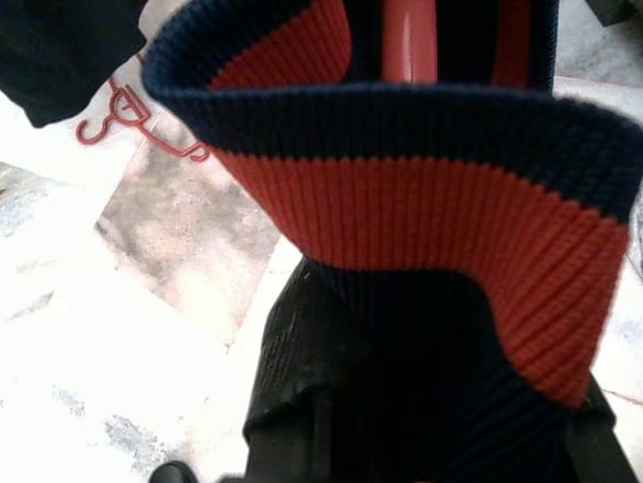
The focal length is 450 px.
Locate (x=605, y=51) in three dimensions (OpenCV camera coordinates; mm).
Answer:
(542, -362, 823)

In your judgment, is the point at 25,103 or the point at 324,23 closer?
the point at 324,23

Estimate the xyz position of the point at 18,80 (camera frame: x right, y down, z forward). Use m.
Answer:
(-0.405, -0.216, 0.601)

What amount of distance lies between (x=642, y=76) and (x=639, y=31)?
98 mm

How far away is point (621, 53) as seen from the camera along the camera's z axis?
2.682ft

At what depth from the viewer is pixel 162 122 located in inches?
31.32

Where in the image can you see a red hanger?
[410,23]

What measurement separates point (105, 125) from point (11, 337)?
0.380 metres

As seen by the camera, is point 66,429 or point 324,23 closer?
point 324,23

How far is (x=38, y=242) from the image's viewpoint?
0.743 metres

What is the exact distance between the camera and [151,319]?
0.689 m

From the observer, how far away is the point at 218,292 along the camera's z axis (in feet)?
2.285

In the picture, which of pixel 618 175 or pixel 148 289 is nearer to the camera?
pixel 618 175

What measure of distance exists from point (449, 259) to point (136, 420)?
2.285ft

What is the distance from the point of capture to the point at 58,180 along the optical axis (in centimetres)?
77.6

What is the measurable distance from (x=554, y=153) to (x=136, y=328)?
719 mm

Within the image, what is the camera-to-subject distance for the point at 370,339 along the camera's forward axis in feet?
0.198

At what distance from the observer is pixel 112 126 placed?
800 mm
